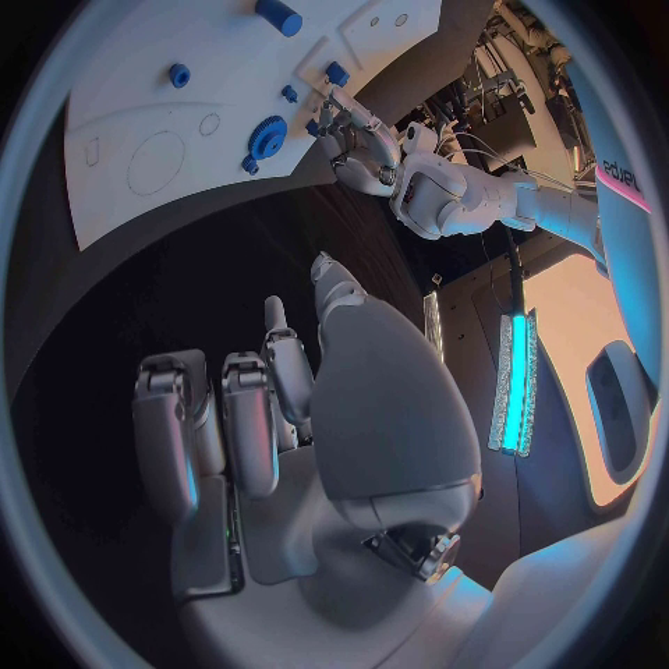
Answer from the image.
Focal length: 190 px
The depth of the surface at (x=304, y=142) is 30.3 centimeters.
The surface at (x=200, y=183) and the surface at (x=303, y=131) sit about 19.7 centimeters from each other.
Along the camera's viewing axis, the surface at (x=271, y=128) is 19.5 centimeters out.
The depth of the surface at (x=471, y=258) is 217.3 centimeters.
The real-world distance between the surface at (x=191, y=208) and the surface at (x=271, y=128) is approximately 16.3 centimeters.
